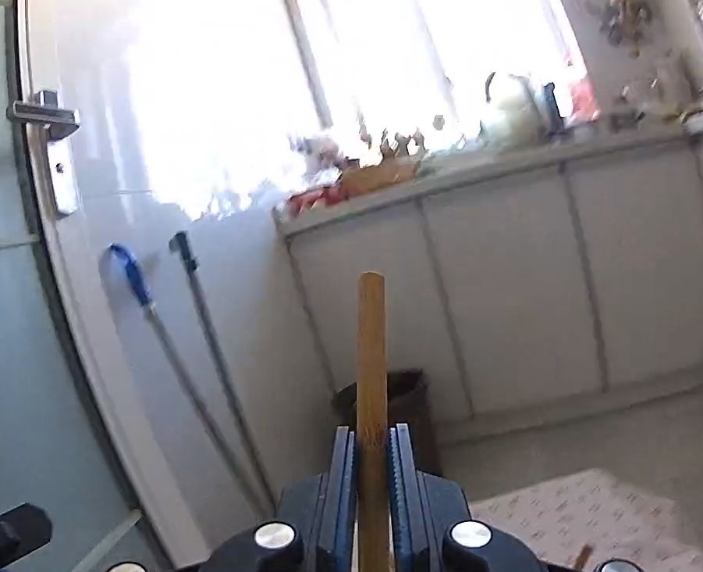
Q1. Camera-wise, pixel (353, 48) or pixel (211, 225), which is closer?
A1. Pixel (211, 225)

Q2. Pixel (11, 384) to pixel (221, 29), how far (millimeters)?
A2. 1264 mm

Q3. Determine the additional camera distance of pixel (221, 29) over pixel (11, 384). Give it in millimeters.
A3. 891 mm

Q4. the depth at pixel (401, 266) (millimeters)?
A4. 1317 mm

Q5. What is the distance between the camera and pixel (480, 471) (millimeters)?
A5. 1192 mm

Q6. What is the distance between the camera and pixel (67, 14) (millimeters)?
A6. 680 mm

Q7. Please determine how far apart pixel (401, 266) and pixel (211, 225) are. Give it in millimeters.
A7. 530 mm

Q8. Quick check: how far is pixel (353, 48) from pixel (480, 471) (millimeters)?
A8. 1736 mm

